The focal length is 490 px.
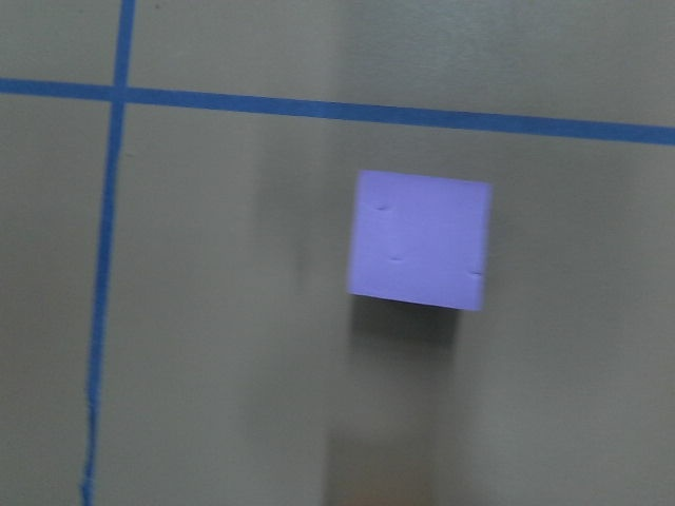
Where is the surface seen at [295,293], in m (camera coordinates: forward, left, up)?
(0.302, 0.026, -0.026)

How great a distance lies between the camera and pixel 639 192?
0.900ft

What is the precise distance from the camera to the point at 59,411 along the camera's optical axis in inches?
12.82

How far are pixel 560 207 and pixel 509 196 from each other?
29 mm

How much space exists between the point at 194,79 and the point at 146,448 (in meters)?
0.241

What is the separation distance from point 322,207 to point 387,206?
74 millimetres

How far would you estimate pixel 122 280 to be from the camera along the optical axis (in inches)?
12.56

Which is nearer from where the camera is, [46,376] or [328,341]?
[328,341]

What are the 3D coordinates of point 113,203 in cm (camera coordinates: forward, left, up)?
(32.0, 14.8, 3.1)

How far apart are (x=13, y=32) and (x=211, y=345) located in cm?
25.3

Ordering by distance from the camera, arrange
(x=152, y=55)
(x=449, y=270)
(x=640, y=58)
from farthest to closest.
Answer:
(x=152, y=55) → (x=640, y=58) → (x=449, y=270)

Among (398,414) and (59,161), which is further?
(59,161)

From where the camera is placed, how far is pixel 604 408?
278 mm

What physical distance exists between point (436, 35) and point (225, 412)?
0.266 meters

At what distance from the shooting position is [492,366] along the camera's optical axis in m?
0.286

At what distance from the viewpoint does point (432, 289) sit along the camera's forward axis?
0.757 feet

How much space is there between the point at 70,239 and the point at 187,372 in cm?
11.9

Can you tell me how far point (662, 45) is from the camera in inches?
10.72

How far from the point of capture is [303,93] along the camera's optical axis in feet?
0.988

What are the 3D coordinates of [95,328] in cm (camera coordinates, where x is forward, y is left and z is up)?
(32.2, 16.0, -5.1)

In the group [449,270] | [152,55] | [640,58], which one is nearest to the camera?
[449,270]

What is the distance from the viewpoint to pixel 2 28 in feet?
1.086
